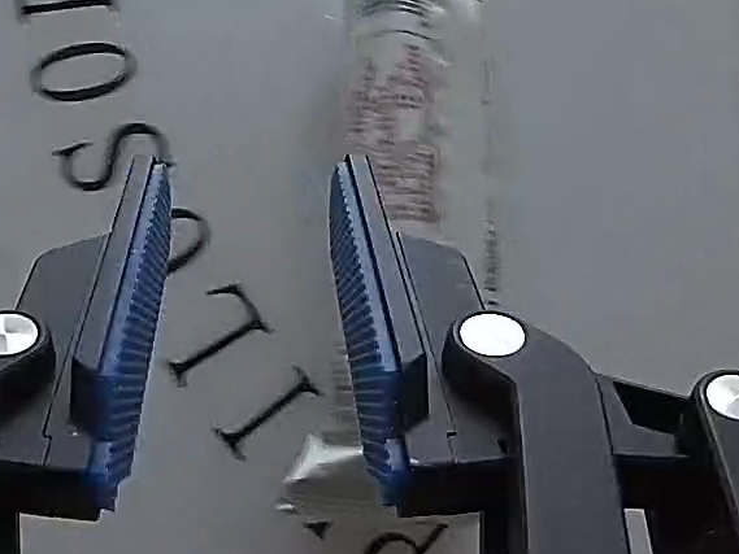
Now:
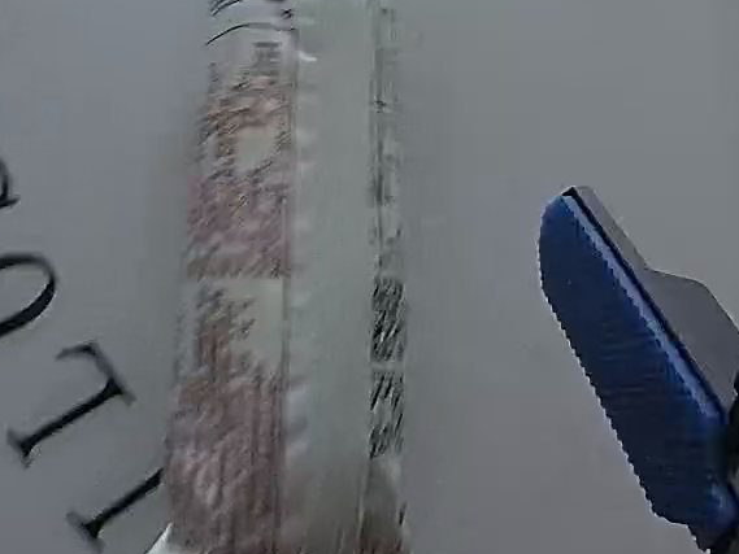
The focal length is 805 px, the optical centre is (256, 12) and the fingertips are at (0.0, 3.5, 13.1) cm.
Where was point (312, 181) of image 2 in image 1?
[448, 154]
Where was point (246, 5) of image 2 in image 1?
[394, 15]
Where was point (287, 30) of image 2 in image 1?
[425, 38]
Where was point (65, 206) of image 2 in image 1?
[214, 171]
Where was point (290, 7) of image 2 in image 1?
[426, 20]
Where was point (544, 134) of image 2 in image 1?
[581, 135]
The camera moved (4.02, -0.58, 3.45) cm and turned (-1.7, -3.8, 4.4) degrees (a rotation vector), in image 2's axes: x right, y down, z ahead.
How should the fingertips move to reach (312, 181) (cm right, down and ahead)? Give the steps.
Match in image 1: (448, 154)
Lens distortion: small
With the camera's turn undone = (448, 154) rotated by (1.7, 3.8, -4.4) degrees = (514, 115)
Shift in x = 514 - 312 = 202 px
Pixels from centre = 514 - 256 = 258 px
Depth = (focal length * move right - pixels from centre * move ahead) / shift = (805 * 4.02 - 258 * 3.45) / 202 = (3236.1 - 890.1) / 202 = 2346 / 202 = 11.6 cm
Right of the camera = (x - centre x) * depth / focal length = (312 - 256) * 11.6 / 805 = 0.8 cm
Down from the camera = (y - centre y) * depth / focal length = (181 - 12) * 11.6 / 805 = 2.4 cm
Offset = (right, down, depth) - fingertips = (0.8, 2.4, 11.6) - (0.0, 3.5, 13.1) = (0.8, -1.1, -1.5) cm
Would the fingertips close on that exact spot? maybe
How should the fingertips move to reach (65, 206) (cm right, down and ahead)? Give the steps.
Match in image 1: (214, 171)
Lens distortion: small
With the camera's turn undone = (214, 171) rotated by (1.7, 3.8, -4.4) degrees = (279, 147)
Shift in x = 279 - 65 = 214 px
Pixels from centre = 279 - 256 = 23 px
Depth = (focal length * move right - pixels from centre * move ahead) / shift = (805 * 4.02 - 23 * 3.45) / 214 = (3236.1 - 79.35) / 214 = 3156.75 / 214 = 14.8 cm
Right of the camera ~ -3.7 cm
Down from the camera ~ 3.7 cm
Offset = (right, down, depth) - fingertips = (-3.7, 3.7, 14.8) - (0.0, 3.5, 13.1) = (-3.7, 0.2, 1.7) cm
Would the fingertips close on that exact spot? no
